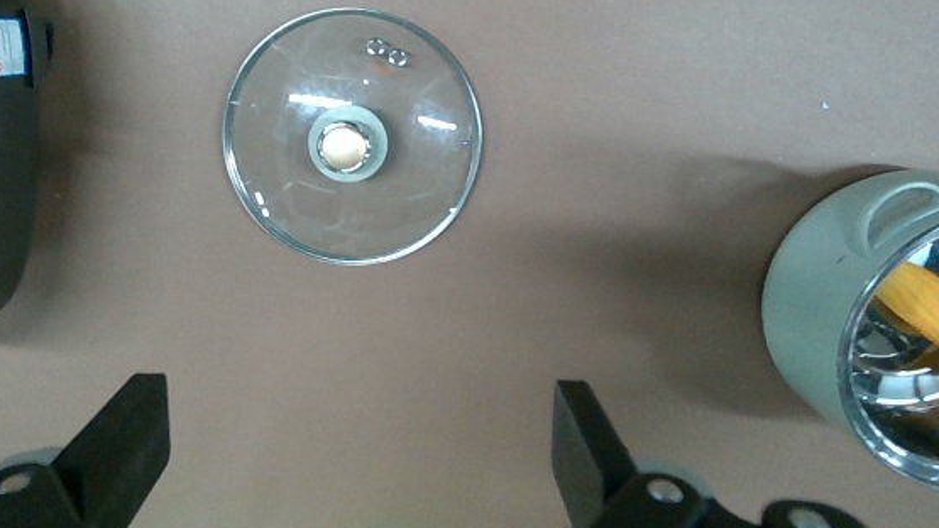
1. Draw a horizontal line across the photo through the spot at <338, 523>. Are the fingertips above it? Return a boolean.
True.
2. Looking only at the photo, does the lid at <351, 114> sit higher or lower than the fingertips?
The lid at <351, 114> is higher in the photo.
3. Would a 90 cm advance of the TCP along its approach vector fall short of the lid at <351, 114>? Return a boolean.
False
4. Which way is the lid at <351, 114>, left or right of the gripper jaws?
The lid at <351, 114>? left.
